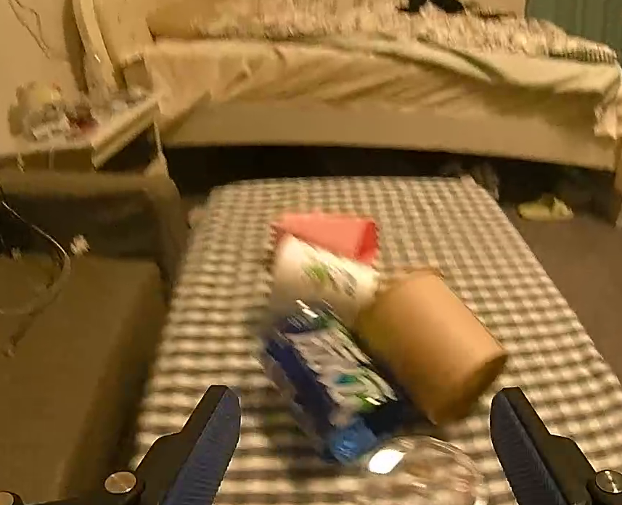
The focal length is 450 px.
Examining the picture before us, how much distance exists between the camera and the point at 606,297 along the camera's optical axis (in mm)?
1176

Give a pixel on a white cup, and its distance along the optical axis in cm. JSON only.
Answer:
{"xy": [322, 276], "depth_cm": 36.5}

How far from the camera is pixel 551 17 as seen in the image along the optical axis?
7.943 ft

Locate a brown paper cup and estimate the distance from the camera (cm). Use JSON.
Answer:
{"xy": [431, 355], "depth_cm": 27.9}

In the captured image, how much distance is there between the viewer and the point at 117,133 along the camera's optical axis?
112.0cm

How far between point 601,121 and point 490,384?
58.04 inches

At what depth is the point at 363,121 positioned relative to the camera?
1455mm

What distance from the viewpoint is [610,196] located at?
1.56 metres

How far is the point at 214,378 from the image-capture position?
34.5 cm

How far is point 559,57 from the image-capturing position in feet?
4.24

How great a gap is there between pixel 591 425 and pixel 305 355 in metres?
0.23

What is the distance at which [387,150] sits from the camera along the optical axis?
1751 mm

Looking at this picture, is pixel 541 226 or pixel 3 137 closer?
pixel 3 137

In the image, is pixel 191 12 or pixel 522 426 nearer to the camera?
pixel 522 426

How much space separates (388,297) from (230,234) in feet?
0.86

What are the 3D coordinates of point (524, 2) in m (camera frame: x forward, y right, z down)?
(2.381, 1.350, -1.695)

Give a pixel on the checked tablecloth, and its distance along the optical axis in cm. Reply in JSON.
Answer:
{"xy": [562, 363], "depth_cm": 34.2}

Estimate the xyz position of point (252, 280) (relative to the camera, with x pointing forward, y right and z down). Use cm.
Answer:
(44.8, -6.0, 2.8)

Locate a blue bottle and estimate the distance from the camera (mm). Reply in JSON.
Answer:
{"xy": [322, 377], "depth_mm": 266}

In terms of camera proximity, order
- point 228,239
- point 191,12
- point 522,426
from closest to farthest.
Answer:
point 522,426, point 228,239, point 191,12

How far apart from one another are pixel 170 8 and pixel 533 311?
186.8 centimetres

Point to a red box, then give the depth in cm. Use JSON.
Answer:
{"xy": [329, 232], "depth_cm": 42.0}
